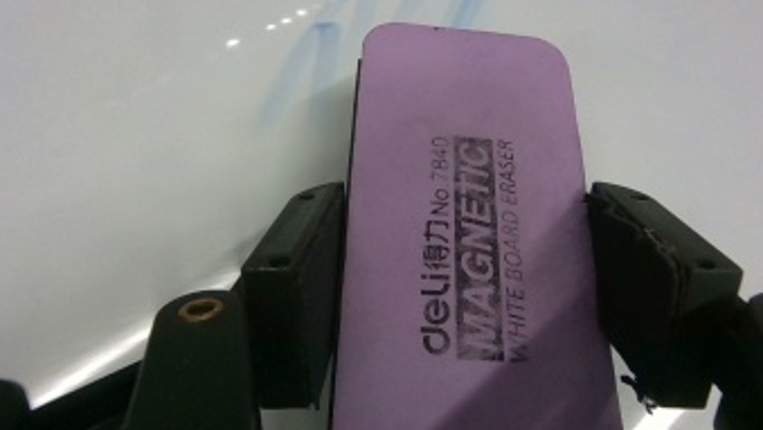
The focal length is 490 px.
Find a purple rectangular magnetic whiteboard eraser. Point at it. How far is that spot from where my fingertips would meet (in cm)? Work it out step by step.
Where the fingertips would meet: pixel (462, 237), depth ≈ 11.4 cm
Purple rectangular magnetic whiteboard eraser: pixel (476, 390), depth ≈ 7.6 cm
Ahead = object depth − fingertip depth = 7.6 − 11.4 = -3.8 cm
Right of the fingertips ≈ -0.1 cm
Down from the fingertips ≈ 2.1 cm
Straight-line distance = √(ahead² + right² + down²) = √((-3.8)² + (-0.1)² + 2.1²) = 4.3 cm
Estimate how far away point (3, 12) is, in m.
0.140
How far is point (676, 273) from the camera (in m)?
0.068
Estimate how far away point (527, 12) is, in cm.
16.9
